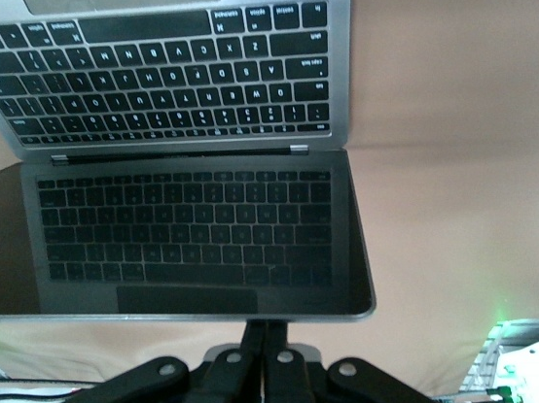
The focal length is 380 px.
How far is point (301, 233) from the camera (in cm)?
20.0
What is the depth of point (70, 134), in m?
0.33
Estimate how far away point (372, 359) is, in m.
0.57
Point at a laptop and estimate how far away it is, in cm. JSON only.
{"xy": [166, 93], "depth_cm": 29.4}
